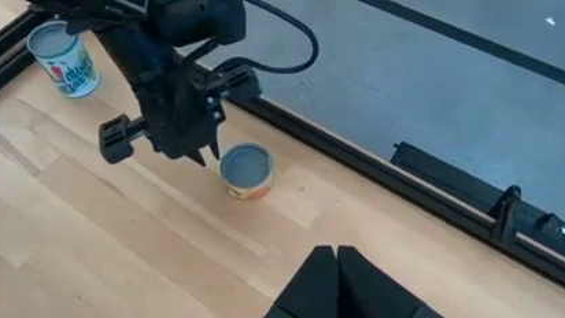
Input: Is pixel column 290, row 259 nearer to the point the photo was taken from than pixel column 163, row 7? (yes/no)
Output: no
Input: Give me the depth of pixel column 432, row 124. Reply in plain English.
Output: Depth: 1634 millimeters.
Input: How distant is pixel column 290, row 259 from pixel column 239, row 135? Reply in plain English.
Output: About 190 millimeters, straight-line.
Input: I'd like the distance from the camera to pixel column 66, row 139. Reply in plain English.
Output: Roughly 620 millimeters.
Input: How far from the camera would you say pixel column 82, row 287 is? Reply in plain English.
Output: The camera is 508 millimeters from pixel column 82, row 287.
Input: What is the distance between the camera and pixel column 412, row 269? Reply in plain English.
Output: 501 millimeters from the camera.
Input: What's the camera depth reading for pixel column 239, row 135? Reply in plain English.
Output: Close to 610 millimeters.
